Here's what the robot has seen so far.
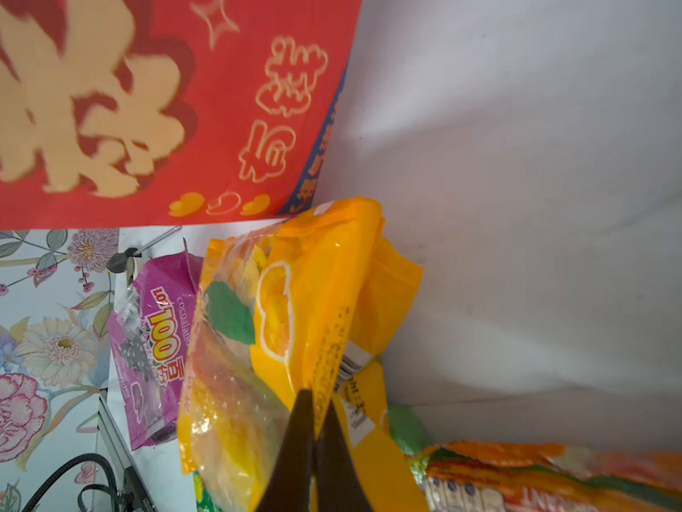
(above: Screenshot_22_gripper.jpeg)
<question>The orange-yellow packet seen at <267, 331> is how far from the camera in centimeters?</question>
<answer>About 10.9 centimetres from the camera.</answer>
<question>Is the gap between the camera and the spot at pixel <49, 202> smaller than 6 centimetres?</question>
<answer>nope</answer>
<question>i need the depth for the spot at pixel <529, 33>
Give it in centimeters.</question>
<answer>Close to 13.0 centimetres.</answer>
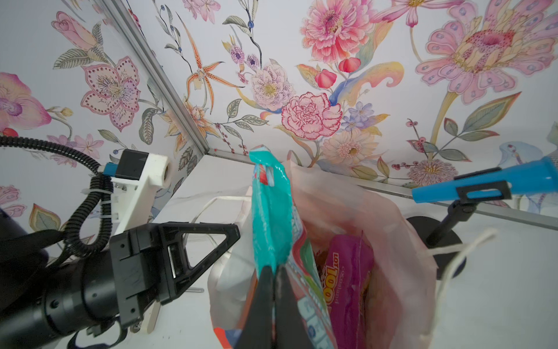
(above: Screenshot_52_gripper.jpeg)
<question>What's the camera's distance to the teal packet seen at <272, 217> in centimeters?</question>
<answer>About 10.2 centimetres from the camera.</answer>
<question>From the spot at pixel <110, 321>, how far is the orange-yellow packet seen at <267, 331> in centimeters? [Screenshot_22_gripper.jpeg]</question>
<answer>Straight line: 28.7 centimetres.</answer>
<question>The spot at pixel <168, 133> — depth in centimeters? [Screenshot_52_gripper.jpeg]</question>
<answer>66.1 centimetres or so.</answer>
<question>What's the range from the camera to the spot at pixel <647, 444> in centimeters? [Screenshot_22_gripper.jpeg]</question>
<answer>11.6 centimetres.</answer>
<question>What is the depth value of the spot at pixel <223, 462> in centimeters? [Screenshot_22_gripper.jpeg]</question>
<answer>Somewhere near 11.6 centimetres.</answer>
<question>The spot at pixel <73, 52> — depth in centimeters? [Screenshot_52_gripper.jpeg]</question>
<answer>It's 43.2 centimetres away.</answer>
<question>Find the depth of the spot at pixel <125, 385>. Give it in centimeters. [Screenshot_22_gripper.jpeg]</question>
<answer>Looks like 28.5 centimetres.</answer>
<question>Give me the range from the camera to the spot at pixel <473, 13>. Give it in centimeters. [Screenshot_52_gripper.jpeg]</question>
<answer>26.4 centimetres.</answer>
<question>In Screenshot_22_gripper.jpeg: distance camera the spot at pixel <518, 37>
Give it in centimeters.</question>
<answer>13.2 centimetres from the camera.</answer>
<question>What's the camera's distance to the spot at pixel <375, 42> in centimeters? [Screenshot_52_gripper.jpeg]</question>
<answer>33.2 centimetres, roughly.</answer>
